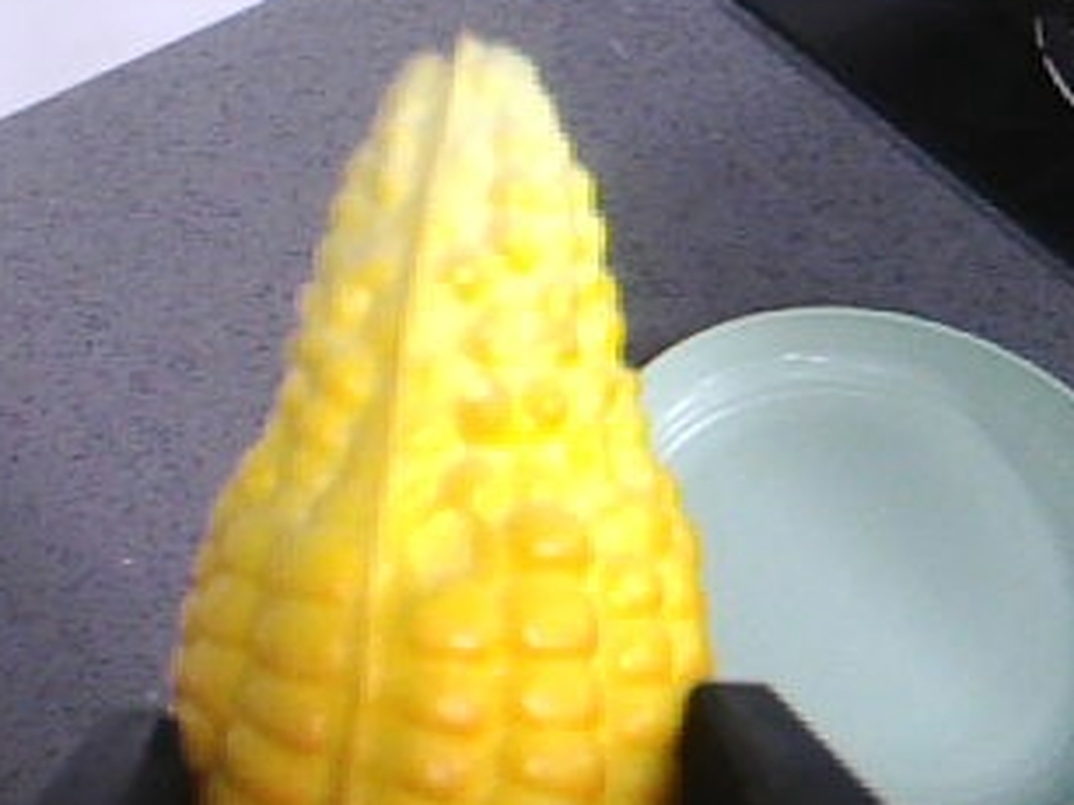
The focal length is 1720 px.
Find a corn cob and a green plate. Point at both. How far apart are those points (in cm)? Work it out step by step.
Corn cob: at (446, 624), depth ≈ 10.1 cm
Green plate: at (949, 565), depth ≈ 55.9 cm
Gap in the image plane ≈ 17.2 cm
Depth gap = 55.9 - 10.1 = 45.8 cm
Straight-line distance = sqrt(gap in the image plane^2 + depth gap^2) = sqrt(17.2^2 + 45.8^2) = 48.9 cm
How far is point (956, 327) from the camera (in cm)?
62.8
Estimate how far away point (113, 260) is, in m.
0.625
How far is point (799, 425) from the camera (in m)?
0.588
